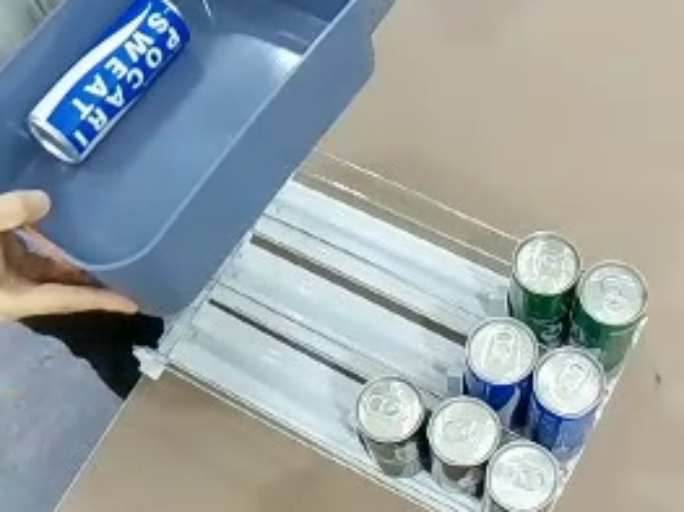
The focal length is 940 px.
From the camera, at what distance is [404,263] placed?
33.32 inches

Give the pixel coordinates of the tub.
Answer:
(222, 113)

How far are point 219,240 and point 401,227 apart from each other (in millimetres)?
288

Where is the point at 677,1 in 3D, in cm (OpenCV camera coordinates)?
(36.4, -28.0, 95.1)

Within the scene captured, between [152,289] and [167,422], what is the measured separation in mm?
260

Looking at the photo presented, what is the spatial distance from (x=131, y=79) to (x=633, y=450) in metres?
0.502

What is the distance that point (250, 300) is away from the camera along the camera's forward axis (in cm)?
84.9

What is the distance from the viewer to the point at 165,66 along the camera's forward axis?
0.700 meters

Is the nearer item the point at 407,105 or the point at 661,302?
the point at 661,302

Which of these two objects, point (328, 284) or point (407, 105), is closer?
point (328, 284)

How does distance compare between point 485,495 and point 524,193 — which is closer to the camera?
point 485,495

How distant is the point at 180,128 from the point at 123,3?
0.356 feet

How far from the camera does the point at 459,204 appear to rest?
870 millimetres

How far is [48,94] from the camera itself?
0.658 meters

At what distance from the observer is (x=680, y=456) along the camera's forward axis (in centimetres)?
74.2

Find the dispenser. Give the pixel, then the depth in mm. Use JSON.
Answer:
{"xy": [318, 268], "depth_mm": 857}

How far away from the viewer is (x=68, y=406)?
1.802 meters

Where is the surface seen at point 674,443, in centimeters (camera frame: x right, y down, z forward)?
(28.3, 15.6, 74.8)

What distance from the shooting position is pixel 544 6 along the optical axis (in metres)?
0.964
